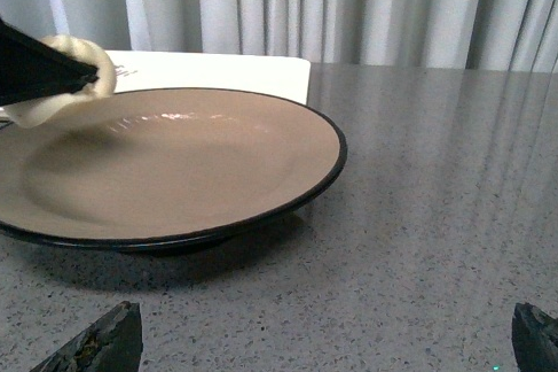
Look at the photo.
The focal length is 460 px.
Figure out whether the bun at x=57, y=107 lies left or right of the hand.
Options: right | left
left
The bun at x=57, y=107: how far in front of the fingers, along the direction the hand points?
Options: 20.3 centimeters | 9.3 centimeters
20.3 centimeters
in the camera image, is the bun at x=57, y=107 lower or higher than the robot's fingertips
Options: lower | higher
higher
